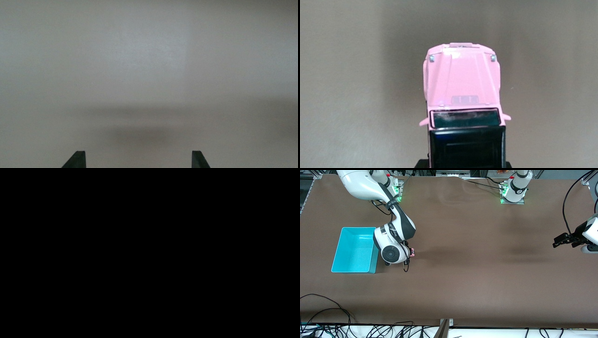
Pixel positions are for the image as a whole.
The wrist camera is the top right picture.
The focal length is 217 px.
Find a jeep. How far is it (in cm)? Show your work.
Pixel: (463, 120)
Edges: (428, 134), (504, 134)
Apparent span = 504 − 428 = 76 px
Real span ≈ 4.6 cm
Depth = focal length × real span ÷ apparent span = 217 × 4.6 ÷ 76 = 13.1 cm
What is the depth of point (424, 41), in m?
0.255
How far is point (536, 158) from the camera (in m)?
0.313
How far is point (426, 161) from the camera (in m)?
0.152
